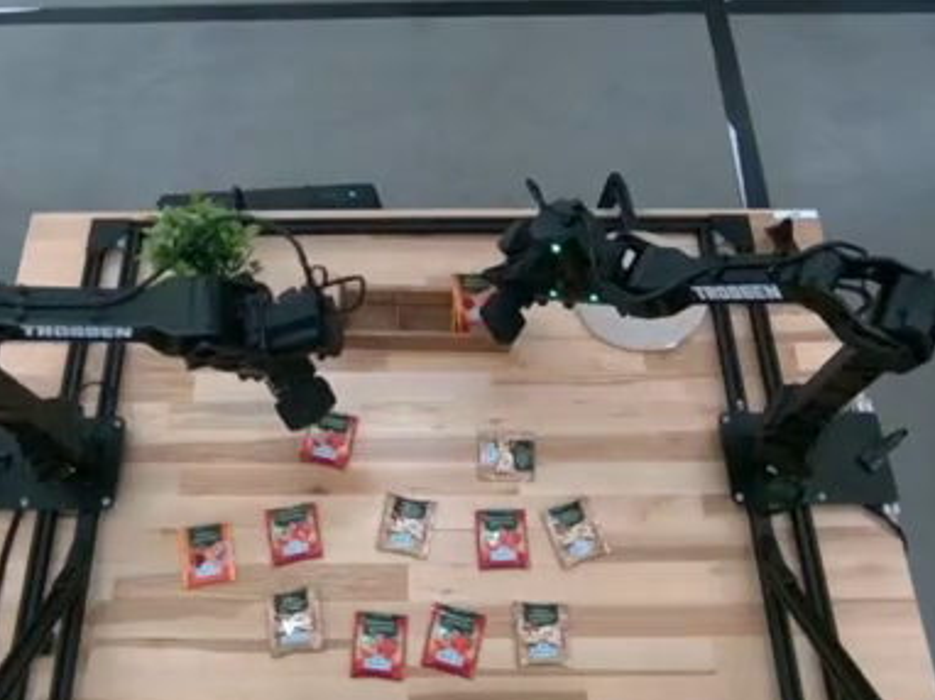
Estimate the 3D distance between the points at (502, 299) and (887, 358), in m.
0.41
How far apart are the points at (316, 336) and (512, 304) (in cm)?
29.3
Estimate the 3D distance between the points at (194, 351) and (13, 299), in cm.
15.5
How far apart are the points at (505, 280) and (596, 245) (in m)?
0.16
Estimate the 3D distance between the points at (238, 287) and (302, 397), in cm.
16.6
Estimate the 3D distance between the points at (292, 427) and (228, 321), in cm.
19.3
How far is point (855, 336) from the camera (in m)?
0.69
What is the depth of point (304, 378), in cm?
87.8
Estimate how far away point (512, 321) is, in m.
0.95
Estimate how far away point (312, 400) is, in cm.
86.1
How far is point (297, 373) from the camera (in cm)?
88.0
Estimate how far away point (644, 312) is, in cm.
84.7
